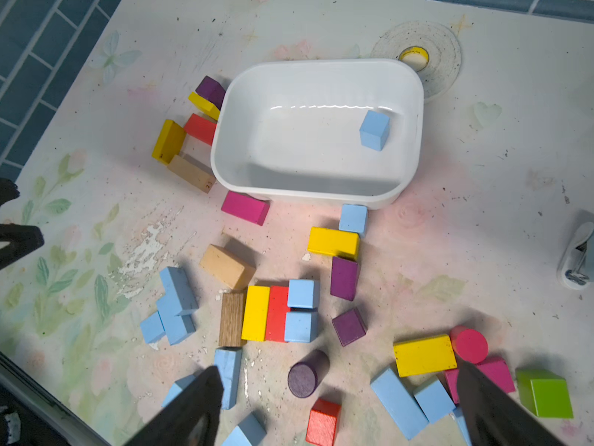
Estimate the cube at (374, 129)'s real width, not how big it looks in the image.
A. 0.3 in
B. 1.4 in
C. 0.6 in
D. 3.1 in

B

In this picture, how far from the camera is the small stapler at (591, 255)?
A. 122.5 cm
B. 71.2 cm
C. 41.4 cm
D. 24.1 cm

D

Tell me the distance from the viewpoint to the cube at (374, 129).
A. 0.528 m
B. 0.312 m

B

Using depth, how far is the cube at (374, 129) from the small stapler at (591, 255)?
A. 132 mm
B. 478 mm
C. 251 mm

C

